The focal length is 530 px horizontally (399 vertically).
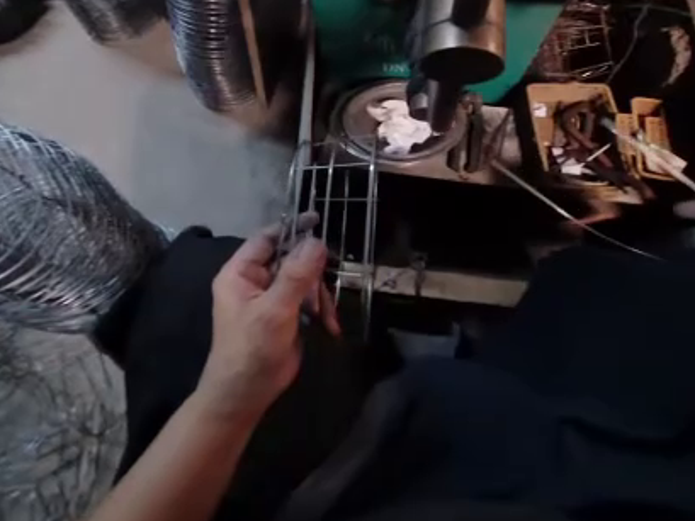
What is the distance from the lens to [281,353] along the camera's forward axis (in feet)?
1.151

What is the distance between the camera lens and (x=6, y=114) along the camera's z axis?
1109 millimetres

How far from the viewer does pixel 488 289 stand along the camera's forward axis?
878 mm

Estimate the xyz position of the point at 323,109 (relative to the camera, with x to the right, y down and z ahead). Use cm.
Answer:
(-4.4, -34.6, 89.7)

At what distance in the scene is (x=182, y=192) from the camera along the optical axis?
40.50 inches

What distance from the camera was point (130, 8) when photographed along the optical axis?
1.040 metres

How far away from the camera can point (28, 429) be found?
3.325 feet

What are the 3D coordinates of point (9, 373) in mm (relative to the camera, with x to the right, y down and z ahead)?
(-557, 228, 1011)

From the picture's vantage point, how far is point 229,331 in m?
0.350

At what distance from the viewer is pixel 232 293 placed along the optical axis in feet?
1.159

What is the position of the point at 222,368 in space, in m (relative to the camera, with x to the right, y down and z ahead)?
(-0.071, 0.075, 0.344)

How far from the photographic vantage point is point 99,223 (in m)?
0.529
